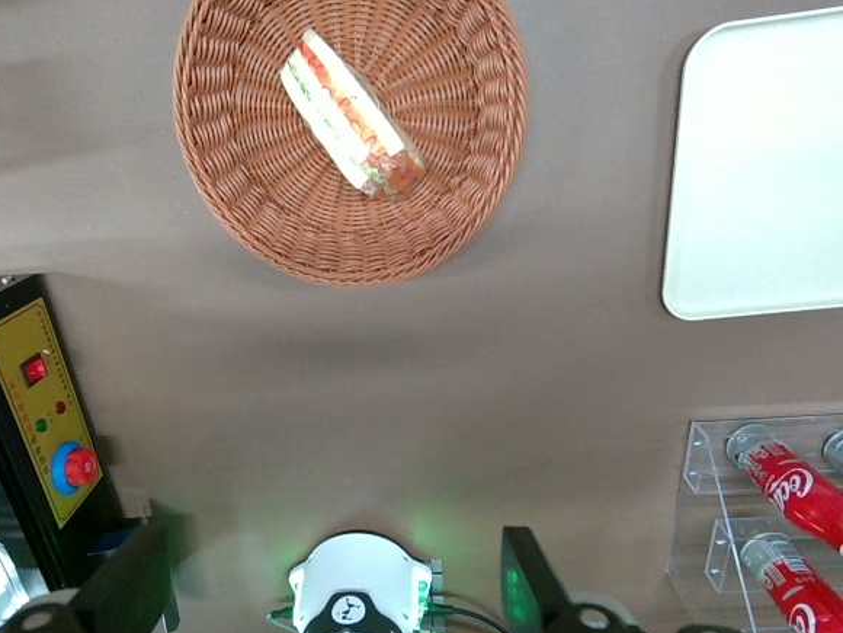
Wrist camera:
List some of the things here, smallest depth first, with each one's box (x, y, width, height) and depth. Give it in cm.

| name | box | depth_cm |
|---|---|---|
| wrapped sandwich | [281, 31, 145, 167] | 40.9 |
| white tray | [663, 7, 180, 313] | 53.6 |
| red soda bottle | [725, 425, 118, 129] | 54.8 |

